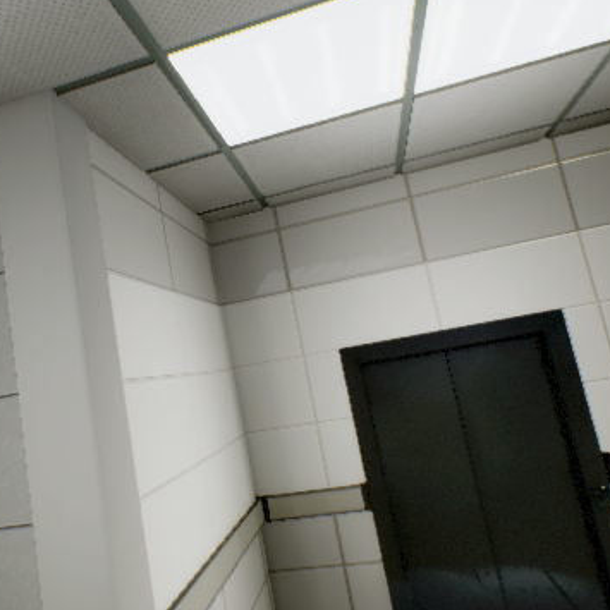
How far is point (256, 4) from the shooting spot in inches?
75.0

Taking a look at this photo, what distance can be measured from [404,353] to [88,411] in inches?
103

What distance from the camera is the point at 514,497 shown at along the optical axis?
4069mm

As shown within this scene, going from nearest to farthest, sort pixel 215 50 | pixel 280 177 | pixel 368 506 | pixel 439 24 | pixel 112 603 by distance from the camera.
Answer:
pixel 112 603 < pixel 215 50 < pixel 439 24 < pixel 280 177 < pixel 368 506

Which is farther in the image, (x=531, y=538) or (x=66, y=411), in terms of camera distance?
(x=531, y=538)

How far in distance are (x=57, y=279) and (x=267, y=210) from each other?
2.51 metres

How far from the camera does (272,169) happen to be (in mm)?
3504

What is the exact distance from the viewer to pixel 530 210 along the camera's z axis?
4116mm

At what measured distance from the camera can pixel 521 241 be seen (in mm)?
4103

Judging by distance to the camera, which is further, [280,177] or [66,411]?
[280,177]

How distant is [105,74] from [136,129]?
480 mm

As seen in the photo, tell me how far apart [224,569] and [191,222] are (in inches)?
89.3

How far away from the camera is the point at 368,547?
4.03 meters

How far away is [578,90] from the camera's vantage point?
3382 mm

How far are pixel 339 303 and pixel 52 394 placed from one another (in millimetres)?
2570

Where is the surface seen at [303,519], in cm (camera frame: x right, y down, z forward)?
(-3, 157, 409)

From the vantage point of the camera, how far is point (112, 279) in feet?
7.85

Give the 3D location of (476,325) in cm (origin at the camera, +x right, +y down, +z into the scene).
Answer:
(116, 14, 405)

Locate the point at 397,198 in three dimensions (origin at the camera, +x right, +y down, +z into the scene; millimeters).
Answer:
(663, -795, 4224)

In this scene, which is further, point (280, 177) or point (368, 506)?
point (368, 506)

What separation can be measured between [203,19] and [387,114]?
1.42 metres

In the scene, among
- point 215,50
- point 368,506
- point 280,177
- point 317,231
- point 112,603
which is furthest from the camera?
point 317,231

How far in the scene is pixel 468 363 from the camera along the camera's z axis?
13.7ft
